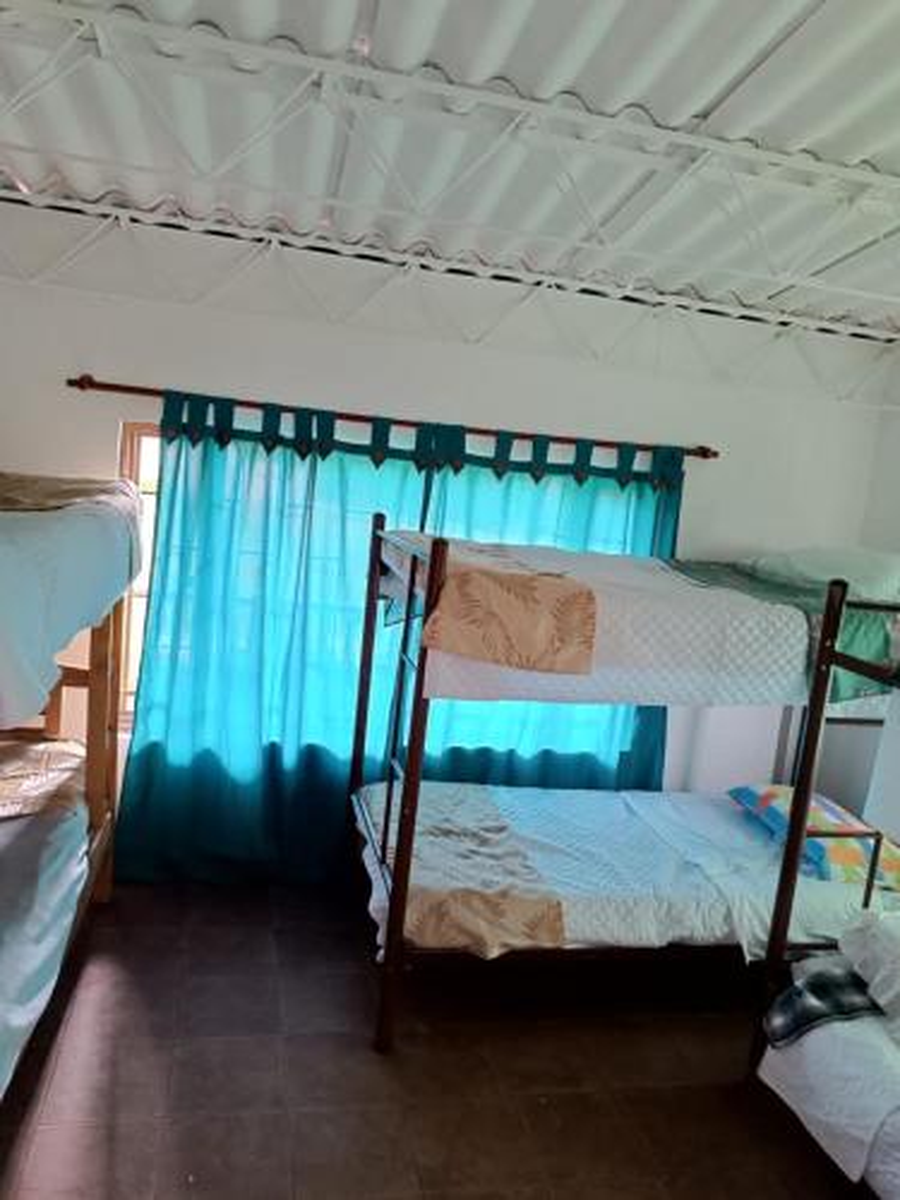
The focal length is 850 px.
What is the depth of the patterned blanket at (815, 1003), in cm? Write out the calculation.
Edge pixels: (764, 1037), (875, 1001)
Physical span: about 35.8 cm
Span in pixels = sqrt((875 - 764)^2 + (1037 - 1001)^2) = 117 px
Distance from the camera = focal length * physical span / span in pixels = 850 * 35.8 / 117 = 260.1 cm
